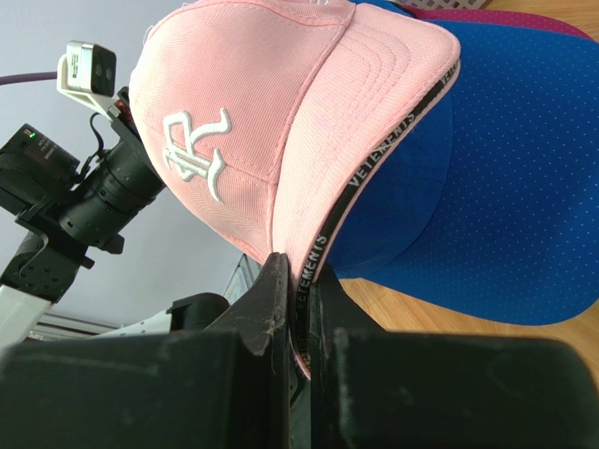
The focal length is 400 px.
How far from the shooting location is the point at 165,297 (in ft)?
2.844

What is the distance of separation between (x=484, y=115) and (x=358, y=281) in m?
0.312

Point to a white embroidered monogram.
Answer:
[188,150]

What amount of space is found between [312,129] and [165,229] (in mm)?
744

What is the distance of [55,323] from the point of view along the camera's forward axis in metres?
0.784

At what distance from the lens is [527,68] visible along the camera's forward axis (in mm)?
171

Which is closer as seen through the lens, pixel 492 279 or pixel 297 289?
pixel 297 289

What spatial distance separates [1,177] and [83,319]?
0.574 metres

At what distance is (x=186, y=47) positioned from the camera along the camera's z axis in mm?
133

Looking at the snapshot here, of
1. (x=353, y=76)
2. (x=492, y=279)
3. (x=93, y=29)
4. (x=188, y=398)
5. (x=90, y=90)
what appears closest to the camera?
(x=188, y=398)

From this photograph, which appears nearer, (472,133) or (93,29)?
(472,133)

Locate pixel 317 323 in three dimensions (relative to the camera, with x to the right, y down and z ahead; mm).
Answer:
(4, 22, 88)

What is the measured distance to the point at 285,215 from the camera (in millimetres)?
124

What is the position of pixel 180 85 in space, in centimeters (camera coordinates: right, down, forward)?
(-4.0, -4.6, 13.4)

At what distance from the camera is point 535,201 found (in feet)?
0.569

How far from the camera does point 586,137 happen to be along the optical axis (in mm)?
164

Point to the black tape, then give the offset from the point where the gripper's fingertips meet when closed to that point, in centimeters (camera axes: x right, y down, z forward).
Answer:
[364, 171], offset (1.4, -2.9, -5.1)

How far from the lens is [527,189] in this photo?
0.568 ft
